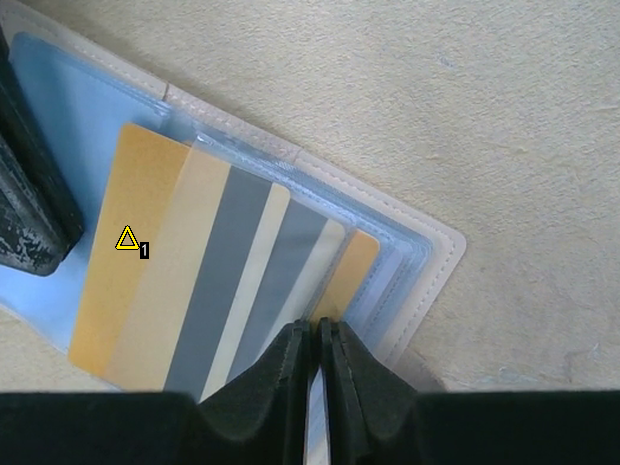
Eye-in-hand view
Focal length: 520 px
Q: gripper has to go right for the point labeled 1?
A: no
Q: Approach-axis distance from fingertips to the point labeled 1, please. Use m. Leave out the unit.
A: 0.027
